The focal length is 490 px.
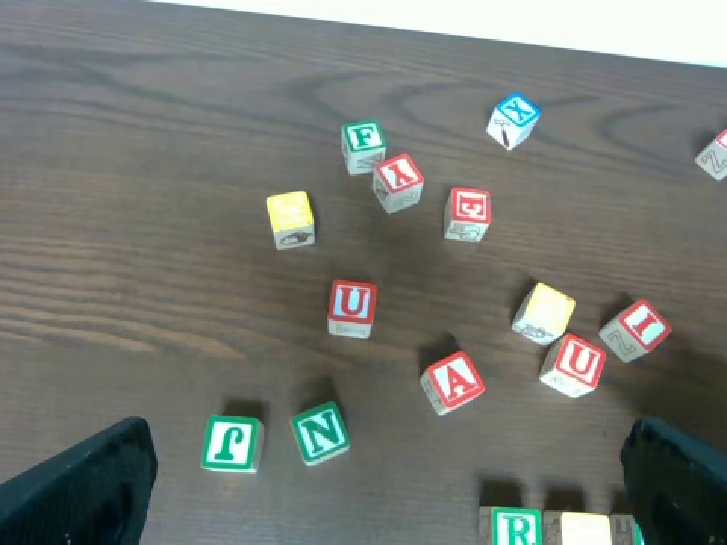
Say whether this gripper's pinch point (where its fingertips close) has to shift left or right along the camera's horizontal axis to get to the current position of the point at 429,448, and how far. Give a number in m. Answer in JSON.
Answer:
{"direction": "right", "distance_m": 0.041}

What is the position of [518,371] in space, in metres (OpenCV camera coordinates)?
(0.113, 0.072, 0.352)

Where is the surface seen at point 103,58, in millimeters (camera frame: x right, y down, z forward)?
(-237, -196, 458)

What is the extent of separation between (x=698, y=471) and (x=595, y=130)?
0.455 m

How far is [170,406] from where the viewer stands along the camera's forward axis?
33.0 centimetres

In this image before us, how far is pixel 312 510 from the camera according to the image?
1.010 ft

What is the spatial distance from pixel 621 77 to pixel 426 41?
0.665ft

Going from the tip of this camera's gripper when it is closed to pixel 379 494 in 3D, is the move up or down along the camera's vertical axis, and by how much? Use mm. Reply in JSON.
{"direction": "down", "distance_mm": 108}

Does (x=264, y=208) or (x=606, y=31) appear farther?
(x=606, y=31)

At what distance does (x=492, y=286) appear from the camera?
1.248ft

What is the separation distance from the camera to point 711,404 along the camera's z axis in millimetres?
349

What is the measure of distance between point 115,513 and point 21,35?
532 millimetres

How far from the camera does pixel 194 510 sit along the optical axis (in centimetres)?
30.5

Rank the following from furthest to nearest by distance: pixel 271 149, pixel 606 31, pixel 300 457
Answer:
pixel 606 31 > pixel 271 149 > pixel 300 457

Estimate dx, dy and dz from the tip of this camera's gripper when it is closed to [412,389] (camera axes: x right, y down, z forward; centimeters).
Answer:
(3.1, 4.8, 24.8)

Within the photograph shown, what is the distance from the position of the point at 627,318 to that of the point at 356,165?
0.237 metres

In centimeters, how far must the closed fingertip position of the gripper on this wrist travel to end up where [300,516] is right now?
24.6

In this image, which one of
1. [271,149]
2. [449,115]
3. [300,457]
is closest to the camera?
[300,457]

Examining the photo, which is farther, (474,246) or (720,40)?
(720,40)

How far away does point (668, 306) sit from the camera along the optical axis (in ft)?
1.250

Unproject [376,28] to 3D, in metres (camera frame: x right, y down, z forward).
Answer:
(0.013, -0.247, 0.496)

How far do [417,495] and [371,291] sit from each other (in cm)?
13.6

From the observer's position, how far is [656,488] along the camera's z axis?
0.077m

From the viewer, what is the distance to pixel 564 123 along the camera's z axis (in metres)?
0.457

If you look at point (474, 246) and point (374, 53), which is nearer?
point (474, 246)

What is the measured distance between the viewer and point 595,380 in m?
0.322

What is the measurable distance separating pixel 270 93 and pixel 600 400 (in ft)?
1.234
